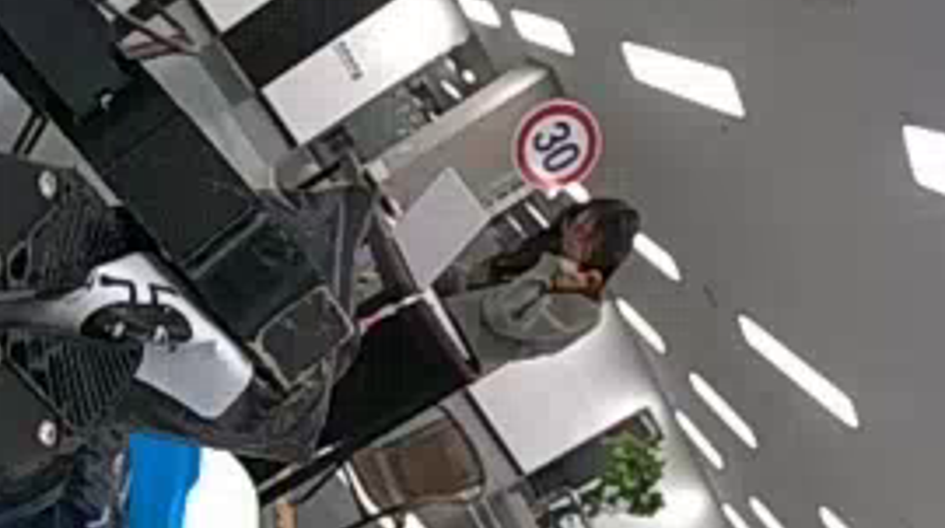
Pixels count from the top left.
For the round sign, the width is forty centimetres.
